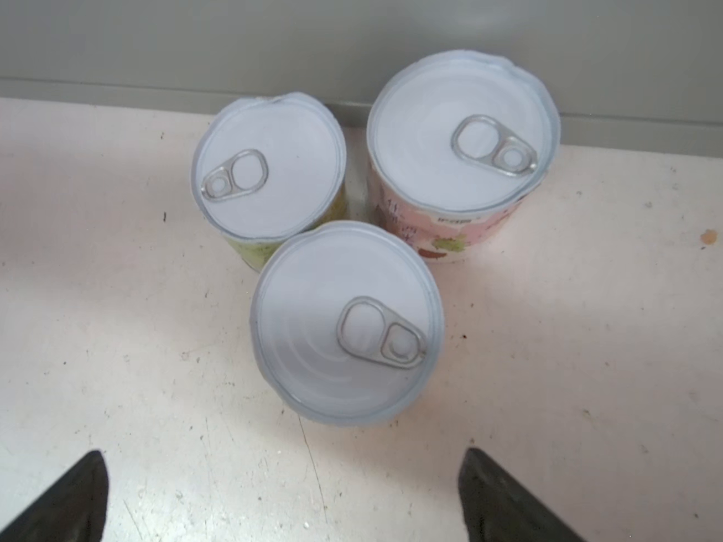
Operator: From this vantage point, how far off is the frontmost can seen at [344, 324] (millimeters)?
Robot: The frontmost can seen at [344, 324] has a depth from the camera of 149 mm.
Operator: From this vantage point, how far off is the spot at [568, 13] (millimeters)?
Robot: The depth of the spot at [568, 13] is 164 mm.
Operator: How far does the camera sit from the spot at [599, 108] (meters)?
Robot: In camera coordinates, the spot at [599, 108] has a depth of 0.210 m.
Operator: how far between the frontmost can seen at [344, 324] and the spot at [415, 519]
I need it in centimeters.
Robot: Measured in 3D, the distance from the frontmost can seen at [344, 324] to the spot at [415, 519] is 10.0 cm.
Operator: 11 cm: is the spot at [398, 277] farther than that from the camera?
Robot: Yes
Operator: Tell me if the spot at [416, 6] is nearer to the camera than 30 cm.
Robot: Yes
